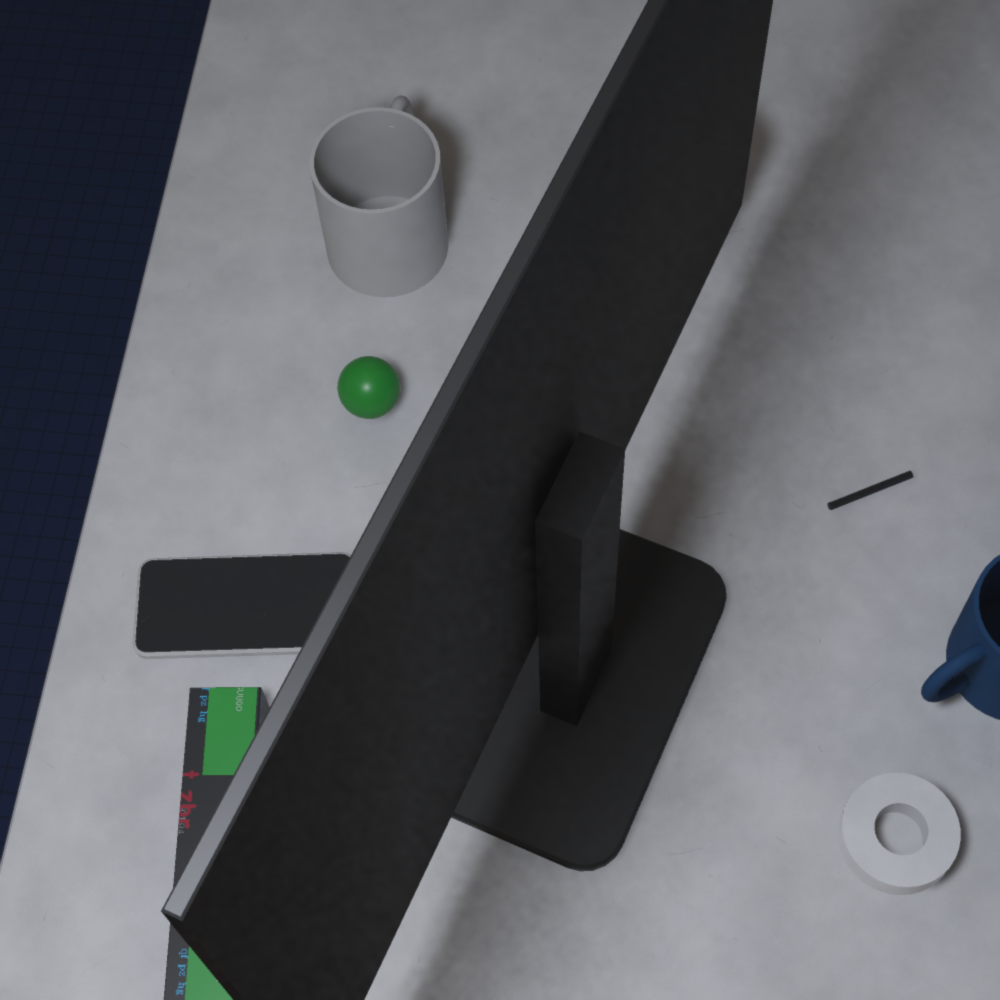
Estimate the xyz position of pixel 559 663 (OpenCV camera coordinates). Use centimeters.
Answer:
(3.4, 9.4, 102.9)

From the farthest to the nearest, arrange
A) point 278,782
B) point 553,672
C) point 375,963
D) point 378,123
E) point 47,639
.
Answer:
point 47,639 > point 378,123 > point 553,672 > point 375,963 > point 278,782

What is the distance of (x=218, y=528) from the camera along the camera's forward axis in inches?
46.88

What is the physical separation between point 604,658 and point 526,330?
433 millimetres

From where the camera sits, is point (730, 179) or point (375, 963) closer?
point (375, 963)

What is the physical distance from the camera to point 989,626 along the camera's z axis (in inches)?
44.83

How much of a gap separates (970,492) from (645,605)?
234mm

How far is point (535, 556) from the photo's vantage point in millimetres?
918

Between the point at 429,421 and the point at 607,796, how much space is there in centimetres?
49.3

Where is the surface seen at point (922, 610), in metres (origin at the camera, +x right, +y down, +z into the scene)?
(0.272, 0.071, 1.149)

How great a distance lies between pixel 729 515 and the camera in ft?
3.884

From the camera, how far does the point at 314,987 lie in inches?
31.44

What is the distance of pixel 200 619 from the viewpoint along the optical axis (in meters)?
1.152

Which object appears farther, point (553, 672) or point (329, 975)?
point (553, 672)

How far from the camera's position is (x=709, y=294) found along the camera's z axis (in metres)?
1.262

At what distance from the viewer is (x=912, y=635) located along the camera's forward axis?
1142 millimetres

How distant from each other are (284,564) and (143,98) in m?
1.176
